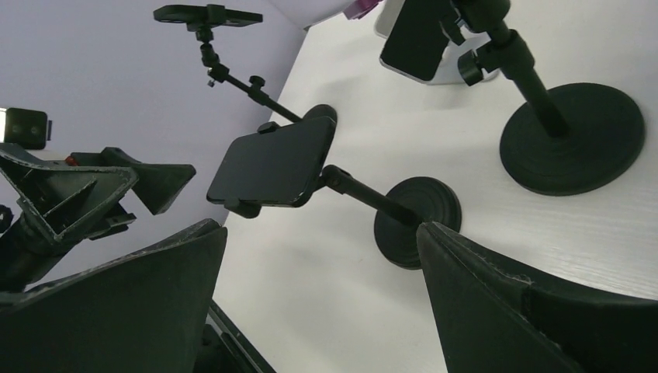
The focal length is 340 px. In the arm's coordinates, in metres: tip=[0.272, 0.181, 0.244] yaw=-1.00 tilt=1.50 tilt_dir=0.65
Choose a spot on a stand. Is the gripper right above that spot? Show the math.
Stand: at (572, 140)
Spot straight below the gripper: (521, 314)
Gap right in the picture ≈ 0.090 m
Gap up in the picture ≈ 0.130 m
Picture right, in the arm's axes = (cos(yaw), sin(yaw)) = (cos(-1.00), sin(-1.00)) = (0.540, -0.841)
Picture up, in the arm's axes = (-sin(yaw), cos(yaw)) = (0.841, 0.540)
Move = gap right × picture right + gap up × picture up = 0.090 × (0.540, -0.841) + 0.130 × (0.841, 0.540) = (0.158, -0.005) m
New position = tip + move = (0.272, 0.181) + (0.158, -0.005) = (0.430, 0.176) m
Distance to move = √(0.158² + (-0.005)²) = 0.158 m
Lined up (within 0.02 m)? 0.158 ≥ 0.02, so no
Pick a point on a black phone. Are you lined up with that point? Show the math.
Black phone: at (270, 169)
Spot straight below the gripper: (521, 314)
Gap right in the picture ≈ -0.084 m
Gap up in the picture ≈ 0.087 m
Picture right, in the arm's axes = (cos(yaw), sin(yaw)) = (cos(-1.00), sin(-1.00)) = (0.540, -0.841)
Picture up, in the arm's axes = (-sin(yaw), cos(yaw)) = (0.841, 0.540)
Move = gap right × picture right + gap up × picture up = -0.084 × (0.540, -0.841) + 0.087 × (0.841, 0.540) = (0.028, 0.118) m
New position = tip + move = (0.272, 0.181) + (0.028, 0.118) = (0.300, 0.299) m
Distance to move = √(0.028² + 0.118²) = 0.121 m
Lined up (within 0.02 m)? 0.121 ≥ 0.02, so no
